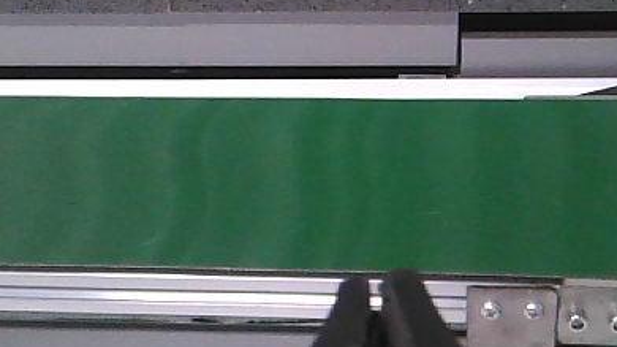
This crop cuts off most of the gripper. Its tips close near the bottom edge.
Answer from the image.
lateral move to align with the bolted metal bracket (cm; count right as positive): 4.7
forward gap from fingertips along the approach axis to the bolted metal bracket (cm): 15.1
